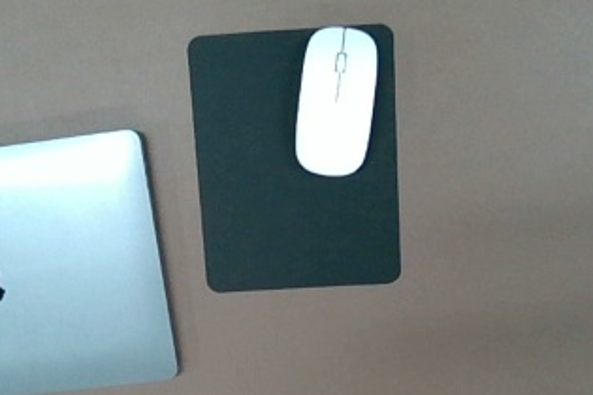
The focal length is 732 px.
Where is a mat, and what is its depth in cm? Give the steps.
Pixel: (298, 226)
Endpoints: (290, 30), (301, 286)
Size in pixels = sqrt((301 - 290)^2 + (286 - 30)^2) = 256 px
Actual size ≈ 20.6 cm
Depth = focal length * actual size / size in pixels = 732 * 20.6 / 256 = 58.9 cm
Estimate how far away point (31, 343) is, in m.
0.631
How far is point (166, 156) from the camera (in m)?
0.600
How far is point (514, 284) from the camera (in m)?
0.620
